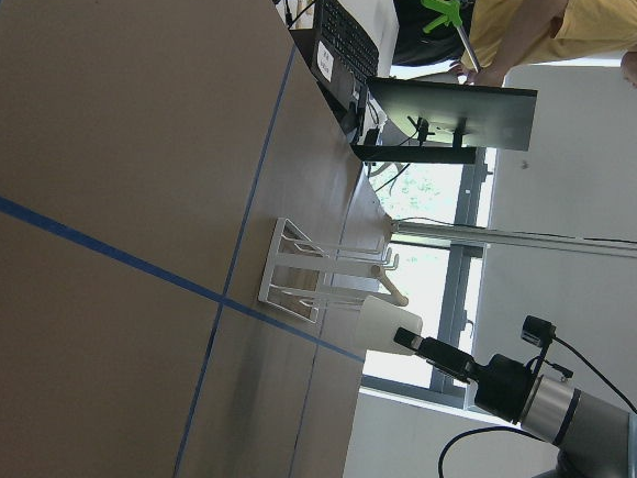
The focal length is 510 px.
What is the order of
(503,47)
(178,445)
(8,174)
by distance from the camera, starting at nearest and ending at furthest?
(8,174)
(178,445)
(503,47)

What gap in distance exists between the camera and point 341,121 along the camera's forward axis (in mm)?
1203

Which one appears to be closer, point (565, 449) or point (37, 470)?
point (37, 470)

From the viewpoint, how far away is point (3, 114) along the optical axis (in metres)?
0.358

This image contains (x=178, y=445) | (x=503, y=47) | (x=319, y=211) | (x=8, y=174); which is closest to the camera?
(x=8, y=174)

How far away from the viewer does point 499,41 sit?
4.994 ft

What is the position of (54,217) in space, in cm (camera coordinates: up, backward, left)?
(1.8, -40.8, 21.2)

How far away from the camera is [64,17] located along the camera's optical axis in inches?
15.49

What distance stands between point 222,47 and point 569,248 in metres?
1.049

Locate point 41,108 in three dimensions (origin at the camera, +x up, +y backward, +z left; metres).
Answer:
(0.099, -0.385, 0.211)

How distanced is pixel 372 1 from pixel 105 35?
1.187 meters

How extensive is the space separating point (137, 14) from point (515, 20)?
1180mm

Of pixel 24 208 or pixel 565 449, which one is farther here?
pixel 565 449

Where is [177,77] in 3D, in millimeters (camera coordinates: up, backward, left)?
(168, -528, 147)

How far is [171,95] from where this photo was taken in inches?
20.61

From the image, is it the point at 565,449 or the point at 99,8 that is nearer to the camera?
the point at 99,8

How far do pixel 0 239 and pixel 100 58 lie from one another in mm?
173

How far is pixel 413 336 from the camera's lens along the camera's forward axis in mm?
703

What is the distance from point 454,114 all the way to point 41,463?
0.966 m

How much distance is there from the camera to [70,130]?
413mm

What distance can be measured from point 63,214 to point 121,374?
17.6 cm

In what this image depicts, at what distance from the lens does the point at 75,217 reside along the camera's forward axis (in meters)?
0.426

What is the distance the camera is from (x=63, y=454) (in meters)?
0.444
